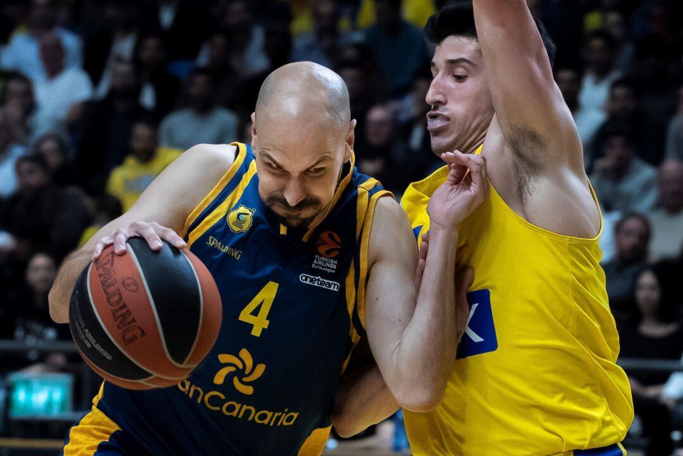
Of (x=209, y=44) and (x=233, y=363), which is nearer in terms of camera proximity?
(x=233, y=363)

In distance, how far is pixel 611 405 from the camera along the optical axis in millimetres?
3047

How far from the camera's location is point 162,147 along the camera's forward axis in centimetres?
953

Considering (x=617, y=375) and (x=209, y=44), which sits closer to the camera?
(x=617, y=375)

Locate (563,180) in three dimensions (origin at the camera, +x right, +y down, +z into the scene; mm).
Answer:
(687, -148, 2955)

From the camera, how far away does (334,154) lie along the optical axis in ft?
10.4

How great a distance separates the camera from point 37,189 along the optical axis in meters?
9.35

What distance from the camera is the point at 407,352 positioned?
9.97ft

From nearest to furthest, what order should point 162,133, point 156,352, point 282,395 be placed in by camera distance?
point 156,352 < point 282,395 < point 162,133

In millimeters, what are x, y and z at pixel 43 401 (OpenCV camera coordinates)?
(-2112, 1228, 6785)

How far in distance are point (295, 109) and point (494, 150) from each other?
66cm

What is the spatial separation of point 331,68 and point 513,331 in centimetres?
691

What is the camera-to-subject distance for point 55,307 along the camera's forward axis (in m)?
3.22

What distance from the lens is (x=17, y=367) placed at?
768 cm

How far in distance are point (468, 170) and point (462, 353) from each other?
0.60 metres

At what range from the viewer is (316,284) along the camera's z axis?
3334 millimetres

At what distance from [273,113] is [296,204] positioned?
0.31 metres

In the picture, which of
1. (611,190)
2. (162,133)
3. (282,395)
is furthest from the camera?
(162,133)

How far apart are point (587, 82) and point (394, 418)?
427 centimetres

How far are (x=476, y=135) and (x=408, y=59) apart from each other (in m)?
6.62

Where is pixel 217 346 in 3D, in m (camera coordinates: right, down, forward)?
(-0.42, 0.41, 3.28)

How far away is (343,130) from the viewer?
3.21 m

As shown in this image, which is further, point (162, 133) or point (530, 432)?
point (162, 133)
